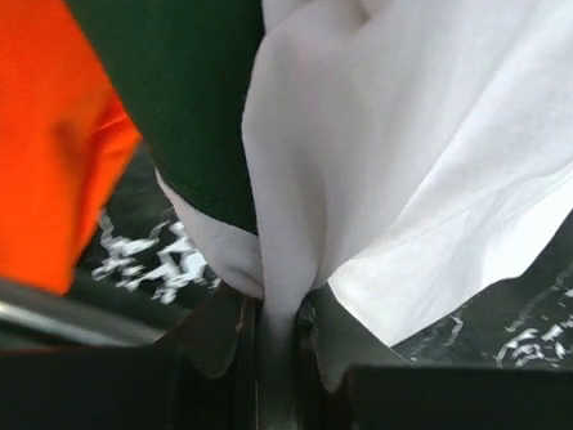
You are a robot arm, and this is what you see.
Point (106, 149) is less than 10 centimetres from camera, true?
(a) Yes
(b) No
b
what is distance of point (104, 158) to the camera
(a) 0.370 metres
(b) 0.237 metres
b
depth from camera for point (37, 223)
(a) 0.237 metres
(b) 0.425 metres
a
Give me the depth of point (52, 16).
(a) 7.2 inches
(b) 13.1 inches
a
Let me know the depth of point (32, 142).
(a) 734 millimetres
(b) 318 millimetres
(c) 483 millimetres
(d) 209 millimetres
d
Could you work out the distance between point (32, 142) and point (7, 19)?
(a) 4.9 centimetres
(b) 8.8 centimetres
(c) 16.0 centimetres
a
